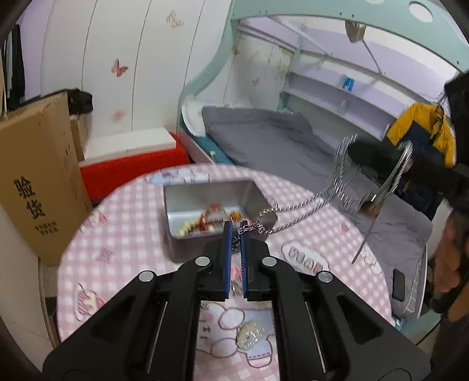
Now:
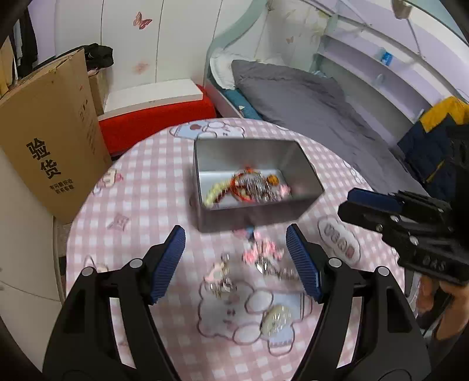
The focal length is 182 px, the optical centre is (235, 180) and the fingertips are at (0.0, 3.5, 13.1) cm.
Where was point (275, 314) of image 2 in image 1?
[248, 329]
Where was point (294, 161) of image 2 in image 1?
[252, 196]
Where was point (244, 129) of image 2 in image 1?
[209, 174]
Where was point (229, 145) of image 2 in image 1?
[193, 188]
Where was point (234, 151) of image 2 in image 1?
[200, 194]
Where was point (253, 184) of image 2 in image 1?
[219, 221]
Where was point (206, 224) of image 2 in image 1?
[178, 256]
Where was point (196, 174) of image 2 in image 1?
[166, 214]
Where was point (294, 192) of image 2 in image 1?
[256, 224]
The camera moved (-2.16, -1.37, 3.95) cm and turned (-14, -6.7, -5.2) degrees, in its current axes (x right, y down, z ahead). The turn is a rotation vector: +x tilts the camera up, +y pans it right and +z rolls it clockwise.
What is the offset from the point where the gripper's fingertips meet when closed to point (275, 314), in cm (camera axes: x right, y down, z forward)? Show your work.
Match in image 1: (248, 329)
Lens distortion: too large to triangulate
Estimated depth ≈ 15.6 cm
Right of the camera ≈ 4.4 cm
Down from the camera ≈ 14.7 cm
From the fingertips = (right, down, depth) - fingertips = (4.4, 14.7, 15.6) - (0.0, 3.5, 13.1) = (4.4, 11.2, 2.5) cm
Between the fingers? no
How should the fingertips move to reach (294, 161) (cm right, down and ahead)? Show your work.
Match in image 1: (252, 196)
Lens distortion: too large to triangulate
Estimated depth ≈ 24.9 cm
Right of the camera ≈ 8.3 cm
Down from the camera ≈ -2.8 cm
From the fingertips = (right, down, depth) - fingertips = (8.3, -2.8, 24.9) - (0.0, 3.5, 13.1) = (8.3, -6.3, 11.8) cm
Between the fingers? no
